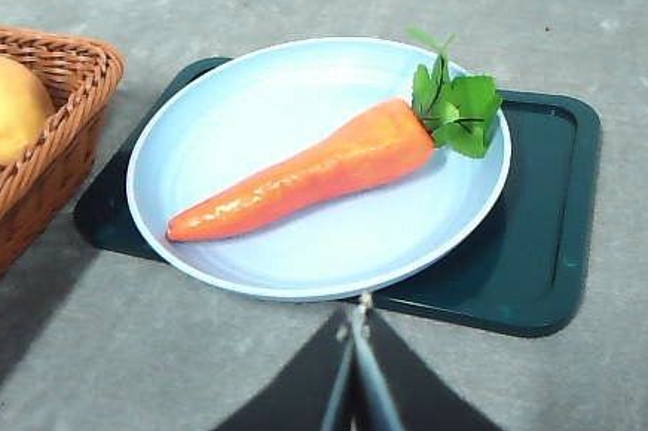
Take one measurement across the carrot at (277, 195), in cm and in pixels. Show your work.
Actual span ≈ 12.9 cm
Edge pixels: (190, 240), (421, 124)
Span in pixels = √((421 - 190)² + (240 - 124)²) = 258 px
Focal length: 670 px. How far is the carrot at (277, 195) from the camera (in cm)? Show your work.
Depth = focal length × actual span / span in pixels = 670 × 12.9 / 258 = 33.5 cm
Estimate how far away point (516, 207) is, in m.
0.346
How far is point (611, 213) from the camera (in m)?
0.342
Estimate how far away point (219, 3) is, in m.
0.528
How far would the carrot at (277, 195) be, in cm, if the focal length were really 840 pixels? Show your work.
Depth = focal length × actual span / span in pixels = 840 × 12.9 / 258 = 42.0 cm
